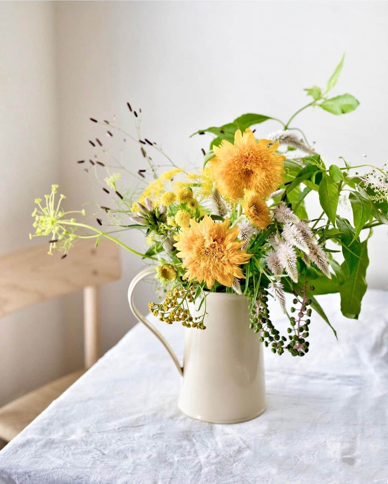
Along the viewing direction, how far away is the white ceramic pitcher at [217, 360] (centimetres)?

Approximately 102.5 cm.

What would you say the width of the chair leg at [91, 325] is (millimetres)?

Around 36 mm across.

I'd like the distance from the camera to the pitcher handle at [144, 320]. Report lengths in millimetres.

I'd say 1047 mm.

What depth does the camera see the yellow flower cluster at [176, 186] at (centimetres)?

The yellow flower cluster at [176, 186] sits about 97.5 cm away.

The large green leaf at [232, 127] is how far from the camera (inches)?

Somewhere near 47.1 in.

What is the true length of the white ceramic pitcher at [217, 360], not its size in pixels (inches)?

Somewhere around 10.1 in.

